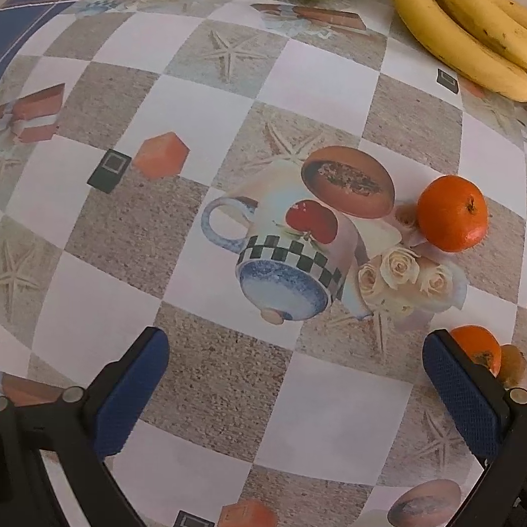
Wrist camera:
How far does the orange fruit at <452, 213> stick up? 3.2 cm
